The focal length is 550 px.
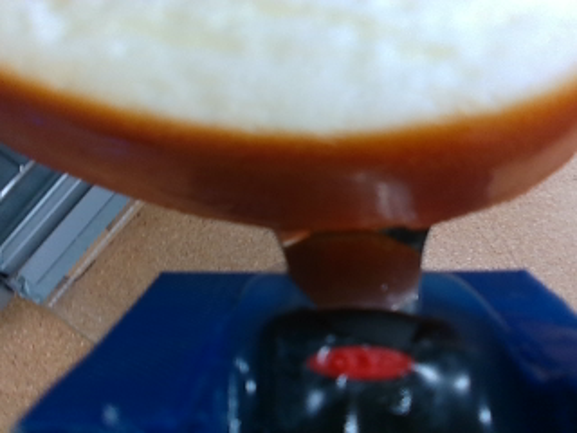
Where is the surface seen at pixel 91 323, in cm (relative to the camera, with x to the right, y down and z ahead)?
(-15.2, 8.0, 40.8)

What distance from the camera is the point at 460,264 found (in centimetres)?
41.9

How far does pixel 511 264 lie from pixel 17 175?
34.1 centimetres

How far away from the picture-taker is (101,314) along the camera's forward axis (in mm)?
410

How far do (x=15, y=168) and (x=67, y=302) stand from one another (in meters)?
0.137

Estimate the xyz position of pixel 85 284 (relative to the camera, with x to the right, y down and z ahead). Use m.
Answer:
(-0.159, 0.052, 0.416)

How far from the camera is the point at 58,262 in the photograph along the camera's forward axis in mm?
352

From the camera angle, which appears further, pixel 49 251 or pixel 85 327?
pixel 85 327

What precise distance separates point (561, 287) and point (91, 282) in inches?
13.82

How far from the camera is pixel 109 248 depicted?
424mm

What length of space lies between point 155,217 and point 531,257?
28.9 cm

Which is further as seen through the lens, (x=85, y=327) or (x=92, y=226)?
(x=85, y=327)

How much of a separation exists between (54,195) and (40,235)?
1.03 inches

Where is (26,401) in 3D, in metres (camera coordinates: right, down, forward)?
(-0.192, 0.132, 0.393)

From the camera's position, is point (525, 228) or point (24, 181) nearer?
point (24, 181)

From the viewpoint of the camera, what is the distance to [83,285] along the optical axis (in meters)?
0.416

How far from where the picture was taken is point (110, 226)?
0.367 metres

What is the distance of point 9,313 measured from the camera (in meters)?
0.411

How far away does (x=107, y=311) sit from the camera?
1.346 ft

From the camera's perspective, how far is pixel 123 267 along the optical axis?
0.420 meters

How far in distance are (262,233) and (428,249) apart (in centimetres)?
12.8
